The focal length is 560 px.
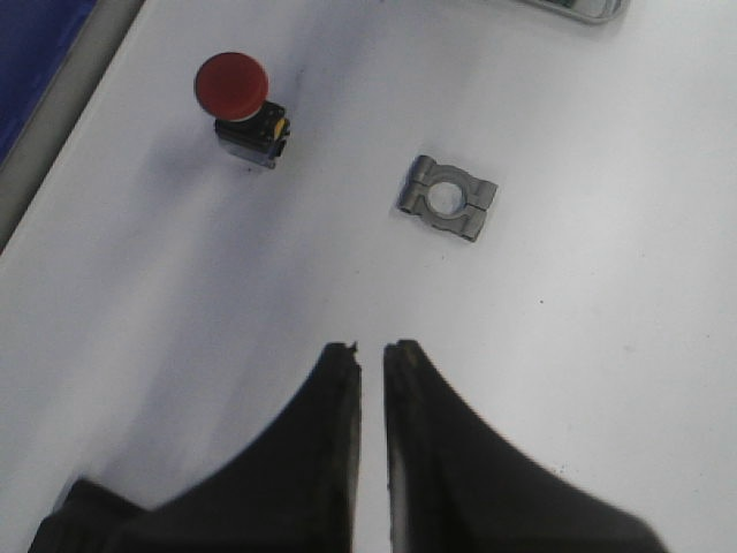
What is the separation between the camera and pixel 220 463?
1.071 ft

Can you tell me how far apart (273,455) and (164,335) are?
11.50 inches

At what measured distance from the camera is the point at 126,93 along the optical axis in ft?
1.244

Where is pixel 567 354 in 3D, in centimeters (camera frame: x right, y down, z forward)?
(11.7, 6.1, 33.7)

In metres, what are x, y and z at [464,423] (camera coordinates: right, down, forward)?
(0.015, 0.026, 0.087)

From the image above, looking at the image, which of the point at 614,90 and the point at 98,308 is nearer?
the point at 98,308

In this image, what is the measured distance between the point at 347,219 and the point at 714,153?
238 mm

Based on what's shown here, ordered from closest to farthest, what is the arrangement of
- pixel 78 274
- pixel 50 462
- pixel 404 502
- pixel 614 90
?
pixel 404 502, pixel 50 462, pixel 78 274, pixel 614 90

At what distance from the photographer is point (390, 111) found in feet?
1.230

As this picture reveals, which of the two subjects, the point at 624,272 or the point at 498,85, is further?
the point at 498,85

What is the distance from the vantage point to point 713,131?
367 mm

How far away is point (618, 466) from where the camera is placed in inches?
12.69

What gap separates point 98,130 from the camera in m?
0.373

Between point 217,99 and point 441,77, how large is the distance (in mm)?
158

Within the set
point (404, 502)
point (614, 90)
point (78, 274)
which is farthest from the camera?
point (614, 90)

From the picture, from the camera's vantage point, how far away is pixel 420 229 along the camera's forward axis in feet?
1.167

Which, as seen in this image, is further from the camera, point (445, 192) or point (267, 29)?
point (267, 29)

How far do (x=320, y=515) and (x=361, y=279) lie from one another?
0.955 ft

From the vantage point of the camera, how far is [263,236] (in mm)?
356

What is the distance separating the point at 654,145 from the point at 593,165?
0.042 metres

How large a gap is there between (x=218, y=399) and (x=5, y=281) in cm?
15.3

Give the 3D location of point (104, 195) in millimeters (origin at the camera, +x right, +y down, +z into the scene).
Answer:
(-170, -36, 363)

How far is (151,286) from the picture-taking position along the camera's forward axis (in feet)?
1.149
